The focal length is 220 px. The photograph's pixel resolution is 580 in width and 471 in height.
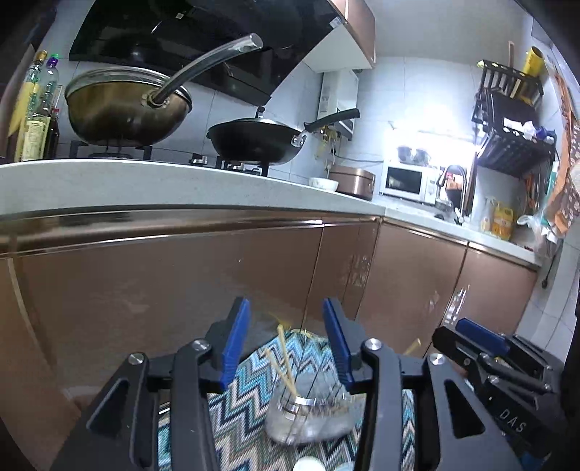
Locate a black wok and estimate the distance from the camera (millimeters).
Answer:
(255, 141), 573 millimeters

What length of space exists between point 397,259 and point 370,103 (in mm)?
1296

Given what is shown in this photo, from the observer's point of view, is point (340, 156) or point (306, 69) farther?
point (340, 156)

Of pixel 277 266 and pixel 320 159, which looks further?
pixel 320 159

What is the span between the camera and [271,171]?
3.730ft

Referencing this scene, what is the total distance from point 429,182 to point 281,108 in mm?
1051

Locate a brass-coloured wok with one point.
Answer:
(126, 113)

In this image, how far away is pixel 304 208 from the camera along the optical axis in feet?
1.395

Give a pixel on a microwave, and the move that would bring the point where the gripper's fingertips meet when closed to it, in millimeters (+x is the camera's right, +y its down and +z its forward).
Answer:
(407, 179), offset (840, -477, 1207)

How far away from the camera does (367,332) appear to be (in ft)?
3.559

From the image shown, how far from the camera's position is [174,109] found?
1.148ft

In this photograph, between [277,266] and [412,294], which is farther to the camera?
[412,294]

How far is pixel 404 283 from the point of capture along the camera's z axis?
3.117ft

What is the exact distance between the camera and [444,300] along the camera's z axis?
827 millimetres

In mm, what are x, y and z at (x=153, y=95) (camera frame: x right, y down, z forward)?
(-231, -256, 267)

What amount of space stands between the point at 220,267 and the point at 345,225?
1.422 feet

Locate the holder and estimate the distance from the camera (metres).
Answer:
(311, 416), 0.201 metres

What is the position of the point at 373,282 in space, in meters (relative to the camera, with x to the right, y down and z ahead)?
(0.436, 0.194, 1.048)

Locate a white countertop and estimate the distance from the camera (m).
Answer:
(145, 185), 0.185 m

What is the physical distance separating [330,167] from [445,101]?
1.096m

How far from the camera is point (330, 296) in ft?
2.285

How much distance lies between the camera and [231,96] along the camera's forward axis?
2.601 feet
